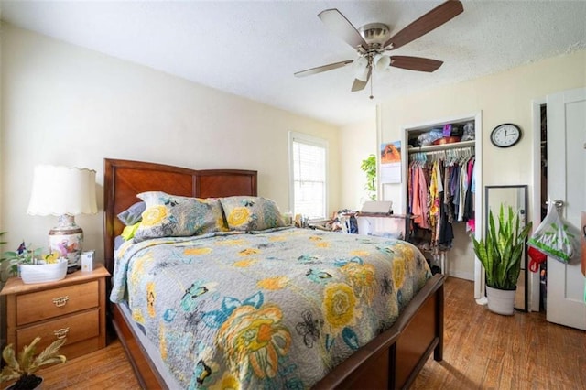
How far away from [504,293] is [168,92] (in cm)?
393

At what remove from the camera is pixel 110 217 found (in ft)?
7.32

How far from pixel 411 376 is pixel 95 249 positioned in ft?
8.61

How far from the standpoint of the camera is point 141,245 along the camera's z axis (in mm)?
1692

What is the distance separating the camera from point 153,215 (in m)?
1.95

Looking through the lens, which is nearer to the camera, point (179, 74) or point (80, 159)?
point (80, 159)

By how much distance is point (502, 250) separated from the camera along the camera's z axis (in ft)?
8.05

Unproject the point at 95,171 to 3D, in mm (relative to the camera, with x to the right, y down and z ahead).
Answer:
(-1698, -201, 2166)

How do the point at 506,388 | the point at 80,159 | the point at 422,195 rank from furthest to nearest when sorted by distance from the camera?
the point at 422,195
the point at 80,159
the point at 506,388

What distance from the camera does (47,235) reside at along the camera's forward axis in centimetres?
205

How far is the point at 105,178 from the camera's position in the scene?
2.22m

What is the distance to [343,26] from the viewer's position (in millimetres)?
1583

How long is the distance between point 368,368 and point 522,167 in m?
2.80

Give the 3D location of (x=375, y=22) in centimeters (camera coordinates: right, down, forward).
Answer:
(63, -131, 191)

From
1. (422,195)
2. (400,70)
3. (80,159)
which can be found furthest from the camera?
(422,195)

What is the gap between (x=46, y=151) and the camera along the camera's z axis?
2.04 metres

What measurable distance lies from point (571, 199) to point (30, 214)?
14.4ft

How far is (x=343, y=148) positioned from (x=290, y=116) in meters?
1.36

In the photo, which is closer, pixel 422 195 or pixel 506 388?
pixel 506 388

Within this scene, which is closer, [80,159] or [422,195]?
[80,159]

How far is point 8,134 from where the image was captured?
6.23ft

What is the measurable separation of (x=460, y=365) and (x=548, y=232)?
1513 millimetres

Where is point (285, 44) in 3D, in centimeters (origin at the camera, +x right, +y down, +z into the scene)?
(-7, -131, 219)
